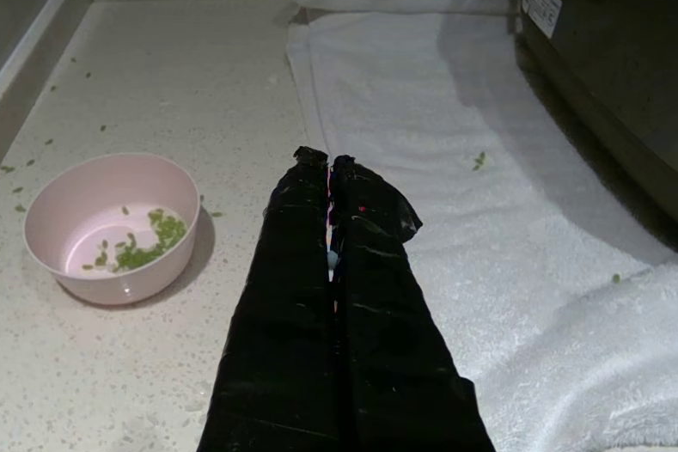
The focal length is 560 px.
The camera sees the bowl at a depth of 43 cm.
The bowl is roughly 12 cm across.
